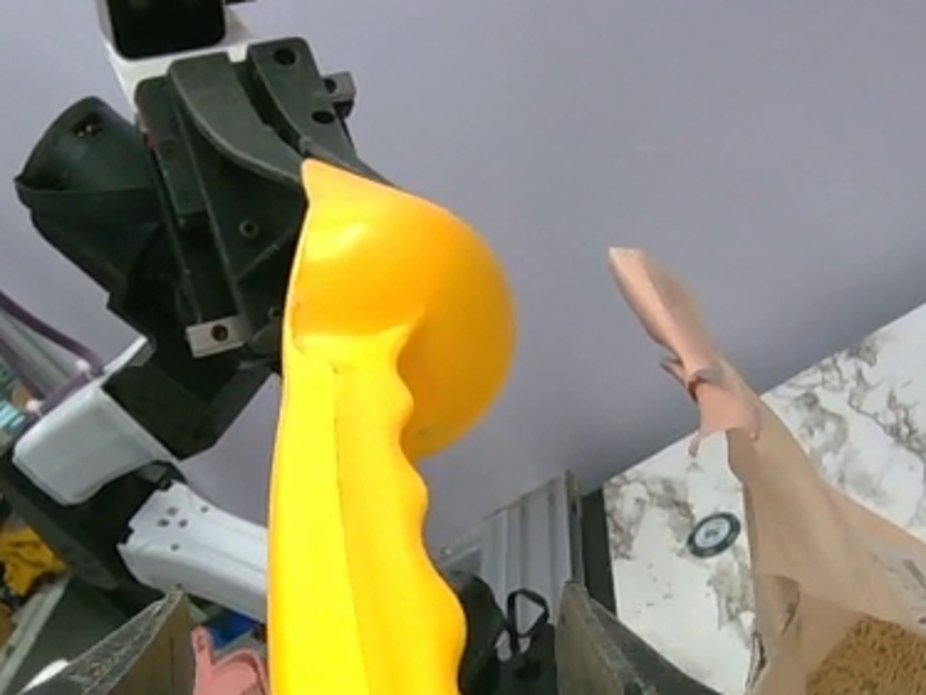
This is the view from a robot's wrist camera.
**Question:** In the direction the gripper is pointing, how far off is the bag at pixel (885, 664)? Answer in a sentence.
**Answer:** In the gripper's forward direction, the gap from the tips to the bag at pixel (885, 664) measures 5.1 in.

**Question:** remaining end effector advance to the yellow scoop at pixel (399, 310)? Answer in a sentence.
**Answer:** In the gripper's forward direction, the gap from the tips to the yellow scoop at pixel (399, 310) measures 2.5 in.

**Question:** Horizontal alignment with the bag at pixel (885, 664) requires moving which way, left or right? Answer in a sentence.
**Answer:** The bag at pixel (885, 664) is positioned to the gripper's right.

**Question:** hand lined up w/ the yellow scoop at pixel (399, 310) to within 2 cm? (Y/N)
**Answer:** Y

